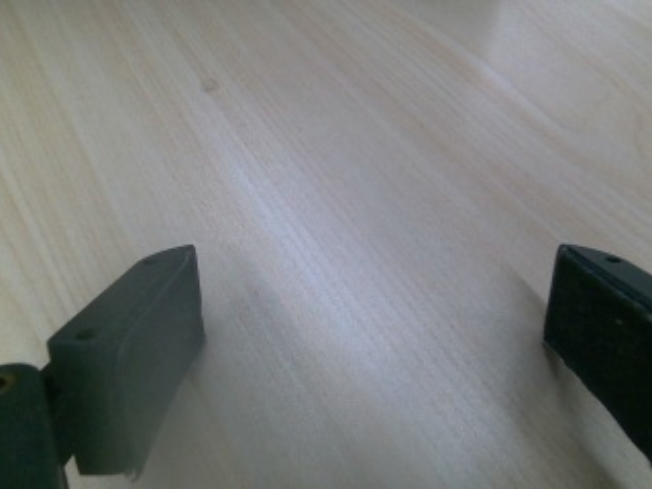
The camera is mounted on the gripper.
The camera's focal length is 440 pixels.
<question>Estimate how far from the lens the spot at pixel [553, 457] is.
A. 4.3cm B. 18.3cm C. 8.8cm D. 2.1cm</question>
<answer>C</answer>
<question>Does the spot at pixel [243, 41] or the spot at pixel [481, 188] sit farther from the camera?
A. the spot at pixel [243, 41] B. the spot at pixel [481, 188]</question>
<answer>A</answer>
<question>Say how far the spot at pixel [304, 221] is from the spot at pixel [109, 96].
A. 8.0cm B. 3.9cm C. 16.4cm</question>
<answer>A</answer>
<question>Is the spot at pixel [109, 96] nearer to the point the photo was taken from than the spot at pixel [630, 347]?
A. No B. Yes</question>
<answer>A</answer>
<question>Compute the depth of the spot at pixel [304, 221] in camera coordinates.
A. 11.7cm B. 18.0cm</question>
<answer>A</answer>
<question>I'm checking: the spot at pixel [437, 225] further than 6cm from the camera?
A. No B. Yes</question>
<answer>B</answer>
